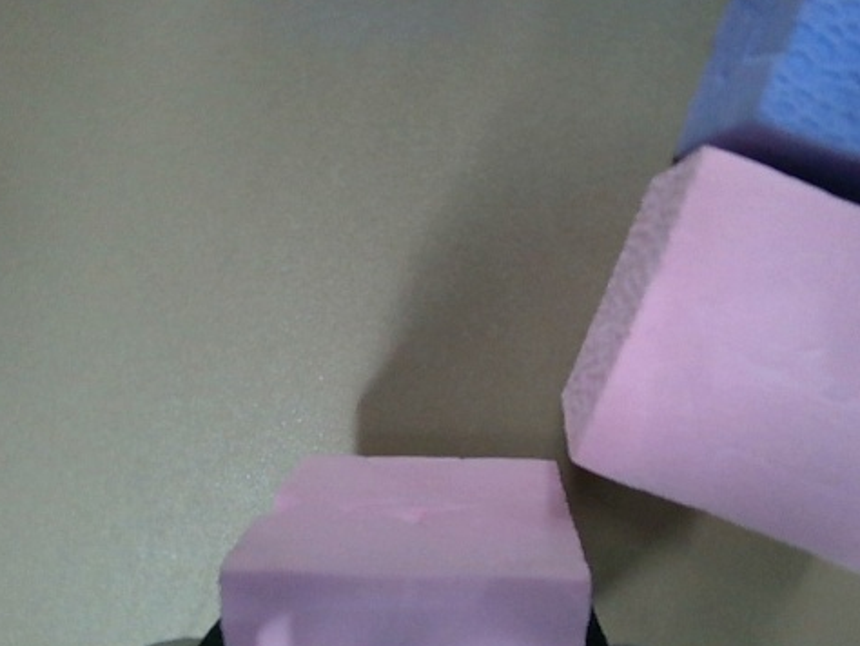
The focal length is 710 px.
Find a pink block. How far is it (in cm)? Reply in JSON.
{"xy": [801, 360], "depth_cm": 11.9}
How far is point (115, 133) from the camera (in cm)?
18.2
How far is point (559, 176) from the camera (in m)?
0.174
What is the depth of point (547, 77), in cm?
17.1
